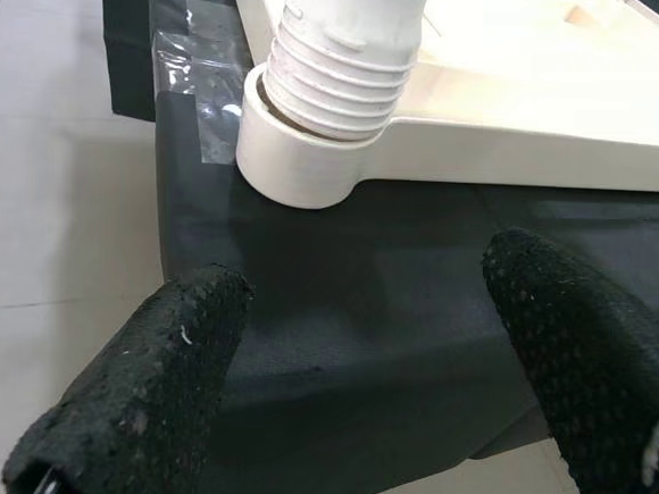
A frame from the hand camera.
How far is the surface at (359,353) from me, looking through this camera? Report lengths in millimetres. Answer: 176 millimetres.
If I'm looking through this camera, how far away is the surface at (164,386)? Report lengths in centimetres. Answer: 6.3 centimetres.
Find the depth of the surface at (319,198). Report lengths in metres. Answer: 0.205 metres.
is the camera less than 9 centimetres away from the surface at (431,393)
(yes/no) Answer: No.
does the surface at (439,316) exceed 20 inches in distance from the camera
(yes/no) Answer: No.
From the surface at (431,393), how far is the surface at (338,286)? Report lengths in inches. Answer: 2.3 inches.
